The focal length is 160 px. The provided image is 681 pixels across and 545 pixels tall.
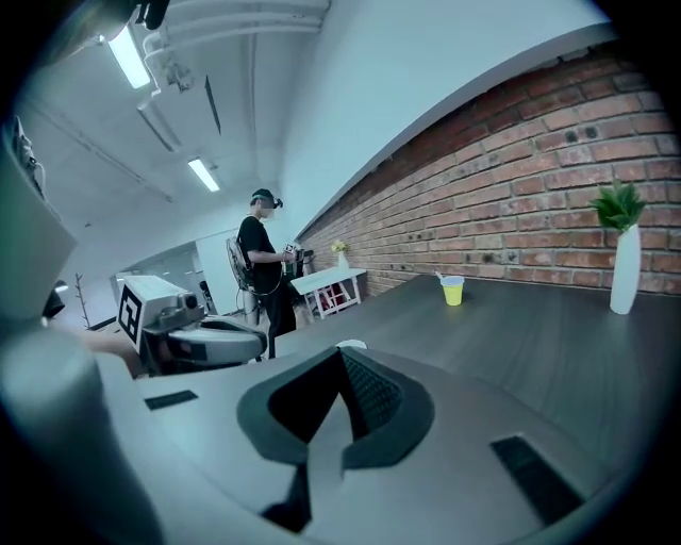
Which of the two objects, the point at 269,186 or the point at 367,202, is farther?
the point at 269,186

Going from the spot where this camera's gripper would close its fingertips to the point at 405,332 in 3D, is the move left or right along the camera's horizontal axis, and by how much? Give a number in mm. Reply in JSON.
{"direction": "right", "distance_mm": 192}

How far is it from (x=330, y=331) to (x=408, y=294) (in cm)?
36.6

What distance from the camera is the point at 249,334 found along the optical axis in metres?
0.15

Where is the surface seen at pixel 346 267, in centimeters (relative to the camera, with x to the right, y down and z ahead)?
(6.2, -0.7, 166.8)

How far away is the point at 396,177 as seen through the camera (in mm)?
821

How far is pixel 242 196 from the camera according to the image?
3.72 m

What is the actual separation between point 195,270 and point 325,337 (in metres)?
5.08

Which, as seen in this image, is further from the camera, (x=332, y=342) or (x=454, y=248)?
(x=454, y=248)

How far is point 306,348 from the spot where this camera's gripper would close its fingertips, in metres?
0.43

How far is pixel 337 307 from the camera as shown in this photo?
1.39m

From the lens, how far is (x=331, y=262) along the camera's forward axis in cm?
229.3

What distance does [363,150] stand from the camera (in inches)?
31.29

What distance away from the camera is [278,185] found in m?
4.09

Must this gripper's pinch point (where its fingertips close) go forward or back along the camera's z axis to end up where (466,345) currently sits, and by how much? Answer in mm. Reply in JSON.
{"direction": "forward", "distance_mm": 183}

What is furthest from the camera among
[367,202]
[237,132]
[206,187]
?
[206,187]

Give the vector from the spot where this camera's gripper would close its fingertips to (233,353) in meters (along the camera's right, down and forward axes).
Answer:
(-0.101, 0.034, 0.027)

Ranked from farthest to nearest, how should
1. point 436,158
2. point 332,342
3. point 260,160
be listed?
point 260,160 → point 436,158 → point 332,342

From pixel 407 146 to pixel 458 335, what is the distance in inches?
34.19

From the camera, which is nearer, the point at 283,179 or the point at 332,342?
the point at 332,342

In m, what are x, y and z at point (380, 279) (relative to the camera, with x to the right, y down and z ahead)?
(0.326, 0.090, 1.279)

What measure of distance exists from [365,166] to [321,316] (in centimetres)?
115.4

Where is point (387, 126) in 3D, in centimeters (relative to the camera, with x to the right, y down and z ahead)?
(21.9, -65.8, 58.2)

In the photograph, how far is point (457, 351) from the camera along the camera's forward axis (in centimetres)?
28.6

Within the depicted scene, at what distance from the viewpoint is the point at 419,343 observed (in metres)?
0.36

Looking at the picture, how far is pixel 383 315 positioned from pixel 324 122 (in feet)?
4.89

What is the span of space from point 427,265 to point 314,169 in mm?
1446
